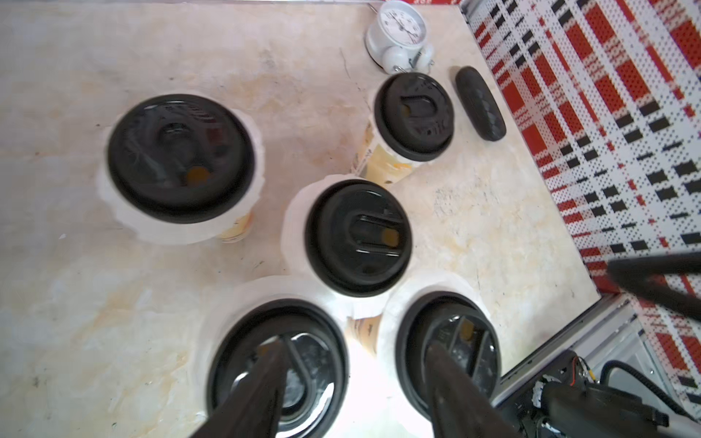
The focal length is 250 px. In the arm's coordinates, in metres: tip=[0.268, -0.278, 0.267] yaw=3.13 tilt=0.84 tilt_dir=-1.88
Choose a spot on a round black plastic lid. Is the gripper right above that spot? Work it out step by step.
Round black plastic lid: at (414, 116)
Where the gripper would land: (320, 334)
Offset right in the picture: about 0.083 m
Offset up in the picture: about 0.177 m
Picture right, in the arm's axes = (cos(yaw), sin(yaw)) = (cos(3.13), sin(3.13)) = (-1.000, 0.012)
Picture up, in the arm's axes = (-sin(yaw), cos(yaw)) = (-0.012, -1.000)
Move = offset right * picture right + offset up * picture up = 0.083 * (-1.000, 0.012) + 0.177 * (-0.012, -1.000) = (-0.085, -0.176) m
Goal = tip + move = (0.268, -0.278) + (-0.085, -0.176) = (0.183, -0.454) m
Distance to move = sqrt((-0.085)^2 + (-0.176)^2) = 0.195 m
Lined up (within 0.02 m)? 0.195 >= 0.02, so no
